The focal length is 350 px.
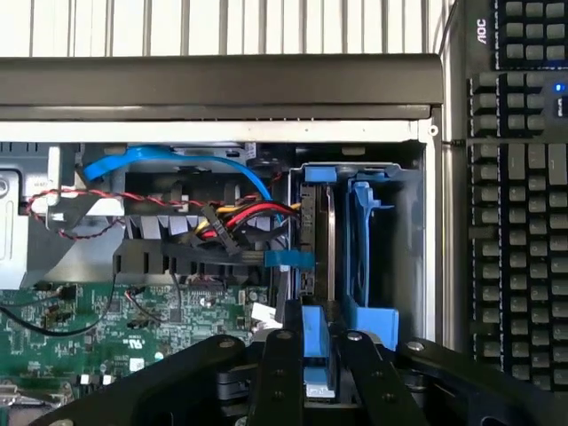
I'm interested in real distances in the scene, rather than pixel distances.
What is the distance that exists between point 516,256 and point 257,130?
0.26 meters

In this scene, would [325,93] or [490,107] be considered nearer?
[325,93]

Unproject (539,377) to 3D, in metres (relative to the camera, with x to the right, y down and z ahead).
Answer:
(0.221, 0.139, 0.299)

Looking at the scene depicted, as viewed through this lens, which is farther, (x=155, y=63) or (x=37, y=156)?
(x=37, y=156)

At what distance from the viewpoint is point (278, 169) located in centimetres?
21.9

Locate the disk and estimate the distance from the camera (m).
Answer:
(319, 232), 0.191 m

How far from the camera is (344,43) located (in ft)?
1.17

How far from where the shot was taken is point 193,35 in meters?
0.36

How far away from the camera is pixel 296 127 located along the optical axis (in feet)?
0.57

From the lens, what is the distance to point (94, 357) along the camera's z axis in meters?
0.33

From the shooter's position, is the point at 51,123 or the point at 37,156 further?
the point at 37,156

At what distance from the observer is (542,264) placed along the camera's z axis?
0.30m

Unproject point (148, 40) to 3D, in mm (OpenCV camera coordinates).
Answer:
(-142, -186, 364)

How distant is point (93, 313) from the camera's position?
1.086 ft

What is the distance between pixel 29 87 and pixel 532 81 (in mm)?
378

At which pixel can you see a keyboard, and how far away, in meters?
(519, 177), 0.303 meters

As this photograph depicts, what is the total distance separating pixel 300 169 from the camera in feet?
0.62

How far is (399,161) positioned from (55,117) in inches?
7.26

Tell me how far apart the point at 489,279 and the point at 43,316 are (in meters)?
0.41
